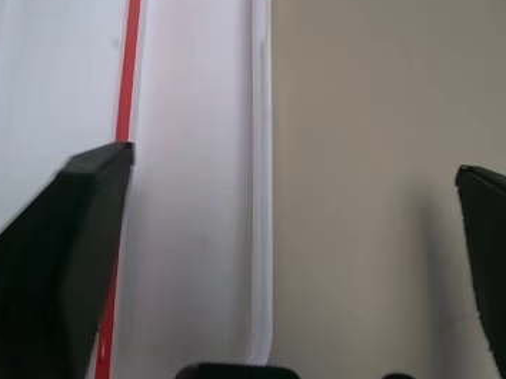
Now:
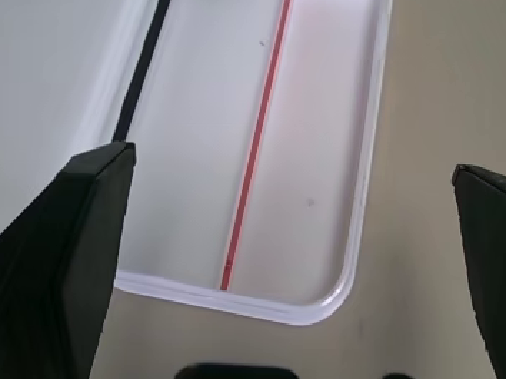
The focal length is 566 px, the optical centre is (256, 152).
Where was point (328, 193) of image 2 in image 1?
[223, 227]
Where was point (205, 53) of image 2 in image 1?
[42, 68]
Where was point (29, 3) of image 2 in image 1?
out of view
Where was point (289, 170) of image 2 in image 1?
[170, 205]
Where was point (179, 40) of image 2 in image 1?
[6, 56]
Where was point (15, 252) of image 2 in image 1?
on the gripper
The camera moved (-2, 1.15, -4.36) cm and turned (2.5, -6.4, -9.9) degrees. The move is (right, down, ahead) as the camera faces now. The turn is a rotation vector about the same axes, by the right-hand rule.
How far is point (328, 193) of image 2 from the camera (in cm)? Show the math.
Match in image 1: (223, 227)
Lens distortion: small
Without the rotation = (223, 227) rotated by (-2.5, 6.4, 9.9) degrees = (271, 251)
Shift in y = 251 - 193 = 58 px
Pixels from centre = 251 - 152 = 99 px
Depth = (focal length * move down - pixels from centre * move ahead) / shift = (566 * 1.15 - 99 * (-4.36)) / 58 = (650.9 - (-431.64)) / 58 = 1082.54 / 58 = 18.7 cm
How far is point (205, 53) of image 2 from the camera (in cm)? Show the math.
Match in image 1: (42, 68)
Lens distortion: small
Without the rotation = (42, 68) rotated by (-2.5, 6.4, 9.9) degrees = (127, 67)
Shift in x = 127 - 205 = -78 px
Pixels from centre = 127 - 256 = -129 px
Depth = (focal length * move right - pixels from centre * move ahead) / shift = (566 * (-2) - (-129) * (-4.36)) / (-78) = (-1132 - 562.44) / (-78) = -1694.44 / (-78) = 21.7 cm
